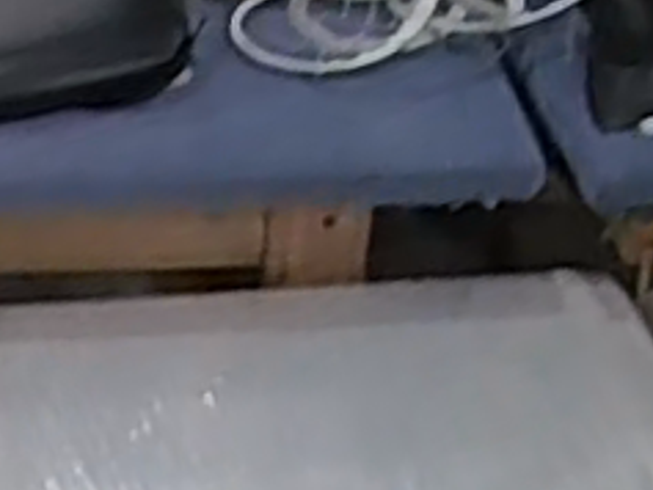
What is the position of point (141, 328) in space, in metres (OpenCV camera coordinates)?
(-0.151, 0.069, 1.272)

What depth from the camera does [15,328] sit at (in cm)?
126.6

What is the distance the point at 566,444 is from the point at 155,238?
37.3 centimetres

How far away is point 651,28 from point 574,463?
0.37 metres

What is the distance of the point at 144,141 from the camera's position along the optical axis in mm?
1278

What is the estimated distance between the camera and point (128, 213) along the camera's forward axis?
4.230 feet

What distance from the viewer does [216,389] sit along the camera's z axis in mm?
1192

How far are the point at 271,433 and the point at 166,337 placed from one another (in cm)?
15.5

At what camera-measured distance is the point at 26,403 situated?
1.16 meters

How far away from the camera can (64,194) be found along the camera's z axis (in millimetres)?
1285

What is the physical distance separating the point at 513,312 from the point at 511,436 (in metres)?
0.13

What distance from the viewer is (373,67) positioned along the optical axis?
1322 mm

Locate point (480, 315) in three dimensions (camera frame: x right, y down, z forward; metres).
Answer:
(0.119, 0.056, 1.257)

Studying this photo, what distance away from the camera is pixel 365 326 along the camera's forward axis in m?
1.26

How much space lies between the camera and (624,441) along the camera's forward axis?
1.16 m

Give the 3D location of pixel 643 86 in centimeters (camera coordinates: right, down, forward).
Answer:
(24.9, -12.6, 130.0)

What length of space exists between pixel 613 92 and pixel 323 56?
9.21 inches
